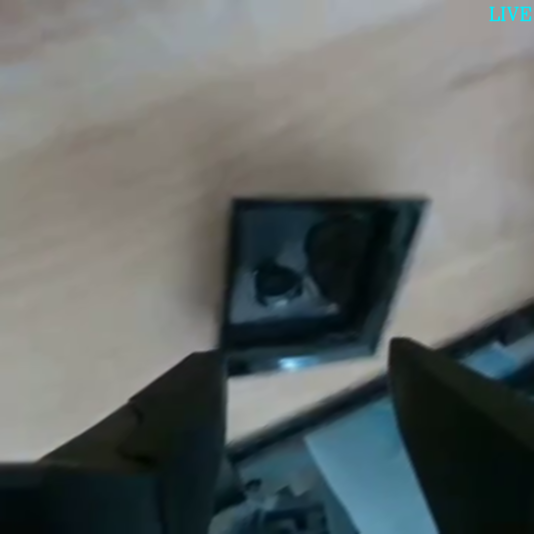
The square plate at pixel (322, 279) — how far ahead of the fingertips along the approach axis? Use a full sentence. Ignoring sideways offset, the square plate at pixel (322, 279) is ahead of the fingertips along the gripper's pointing direction by 0.047 meters.
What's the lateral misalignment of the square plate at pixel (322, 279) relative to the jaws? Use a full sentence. Lining my fingers up with the square plate at pixel (322, 279) takes a sideways move of 0.010 meters to the right.
